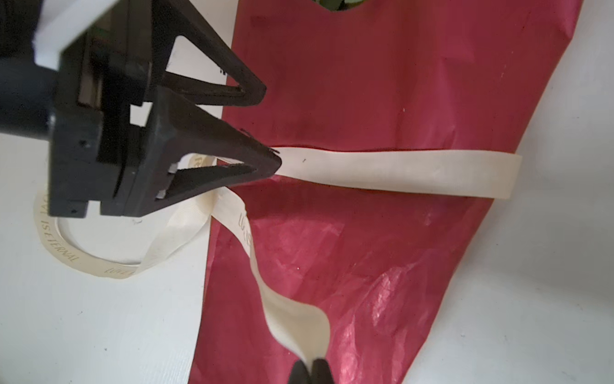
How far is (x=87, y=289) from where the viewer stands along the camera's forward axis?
0.33 metres

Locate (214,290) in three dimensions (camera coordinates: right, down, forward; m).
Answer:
(-0.068, 0.068, 0.223)

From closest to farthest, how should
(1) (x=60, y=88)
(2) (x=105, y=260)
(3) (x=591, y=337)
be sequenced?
(1) (x=60, y=88) → (3) (x=591, y=337) → (2) (x=105, y=260)

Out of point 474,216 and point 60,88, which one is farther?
point 474,216

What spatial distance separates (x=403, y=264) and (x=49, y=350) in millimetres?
384

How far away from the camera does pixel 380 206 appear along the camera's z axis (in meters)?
0.20

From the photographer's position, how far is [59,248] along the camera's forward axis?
0.36m

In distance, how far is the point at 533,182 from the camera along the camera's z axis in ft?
0.67

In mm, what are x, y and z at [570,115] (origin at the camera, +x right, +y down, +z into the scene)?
(176, -48, 205)

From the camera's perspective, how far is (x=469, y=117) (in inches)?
7.08

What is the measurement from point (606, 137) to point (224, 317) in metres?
0.28

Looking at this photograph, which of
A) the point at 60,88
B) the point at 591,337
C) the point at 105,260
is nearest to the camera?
the point at 60,88

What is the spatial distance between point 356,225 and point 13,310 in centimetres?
42.7

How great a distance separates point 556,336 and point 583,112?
0.448ft

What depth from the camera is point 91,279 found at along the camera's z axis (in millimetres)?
329

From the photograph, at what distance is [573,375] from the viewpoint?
0.572ft

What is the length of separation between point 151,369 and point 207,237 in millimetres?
123

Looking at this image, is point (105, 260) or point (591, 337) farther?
point (105, 260)

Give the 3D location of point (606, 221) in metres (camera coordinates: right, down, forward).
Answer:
(0.183, 0.017, 0.185)

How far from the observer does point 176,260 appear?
29.3 centimetres

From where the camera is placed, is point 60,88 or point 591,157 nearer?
point 60,88

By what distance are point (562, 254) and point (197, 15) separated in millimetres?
256

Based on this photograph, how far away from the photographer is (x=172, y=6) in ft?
0.54
